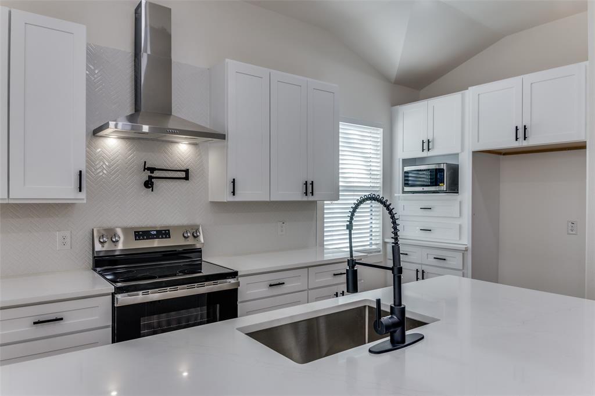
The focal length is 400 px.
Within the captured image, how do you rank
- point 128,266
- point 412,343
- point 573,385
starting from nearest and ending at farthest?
point 573,385, point 412,343, point 128,266

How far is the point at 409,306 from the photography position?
5.61 feet

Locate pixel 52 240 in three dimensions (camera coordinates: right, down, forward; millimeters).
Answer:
(-1568, 269, 2527)

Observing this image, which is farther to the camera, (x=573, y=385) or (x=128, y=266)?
(x=128, y=266)

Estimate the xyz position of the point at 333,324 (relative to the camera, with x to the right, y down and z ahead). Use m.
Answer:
(0.15, 0.52, 1.62)

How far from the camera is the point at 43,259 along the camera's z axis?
2498 millimetres

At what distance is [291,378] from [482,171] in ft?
11.6

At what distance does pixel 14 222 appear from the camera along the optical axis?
241 cm

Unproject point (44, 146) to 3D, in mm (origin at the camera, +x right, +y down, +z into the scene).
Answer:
(-1414, -287, 2211)

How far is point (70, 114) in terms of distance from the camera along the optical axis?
7.50ft

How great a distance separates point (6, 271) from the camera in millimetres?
2383

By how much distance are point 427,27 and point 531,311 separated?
3.02 m

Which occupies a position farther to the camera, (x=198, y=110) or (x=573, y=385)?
(x=198, y=110)

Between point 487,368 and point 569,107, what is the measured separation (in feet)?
9.44

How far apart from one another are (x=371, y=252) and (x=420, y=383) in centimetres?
347

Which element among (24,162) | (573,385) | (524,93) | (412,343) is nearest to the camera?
(573,385)

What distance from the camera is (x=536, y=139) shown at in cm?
334

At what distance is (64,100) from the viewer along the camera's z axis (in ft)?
7.43

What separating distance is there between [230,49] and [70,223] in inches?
73.4

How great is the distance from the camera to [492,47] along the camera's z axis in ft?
13.6

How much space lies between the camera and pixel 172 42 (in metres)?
3.01

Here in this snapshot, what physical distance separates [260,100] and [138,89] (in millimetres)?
902

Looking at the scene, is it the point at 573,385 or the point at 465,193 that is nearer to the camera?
the point at 573,385
